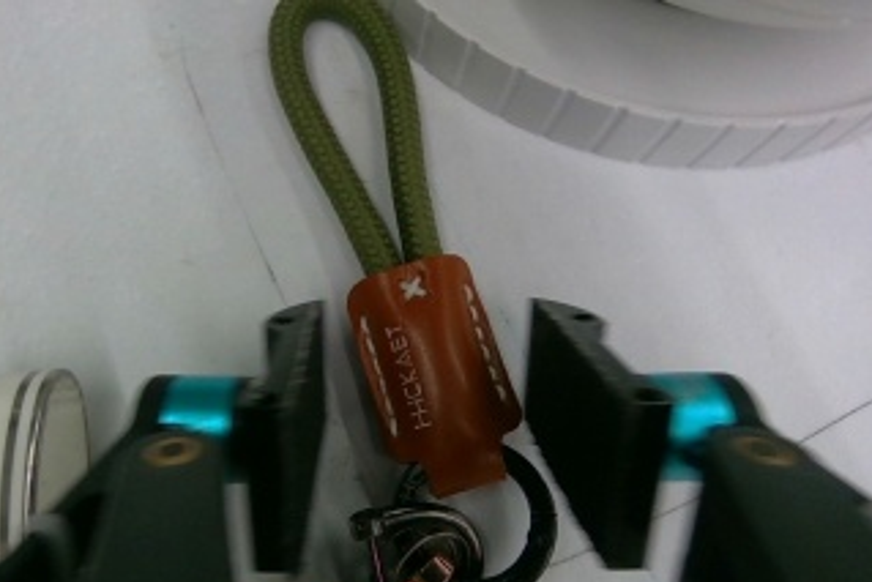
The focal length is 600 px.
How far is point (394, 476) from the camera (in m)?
0.11
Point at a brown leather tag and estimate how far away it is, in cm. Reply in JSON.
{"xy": [449, 408], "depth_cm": 9.8}
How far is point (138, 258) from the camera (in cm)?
11.5
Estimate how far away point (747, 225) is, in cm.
12.1
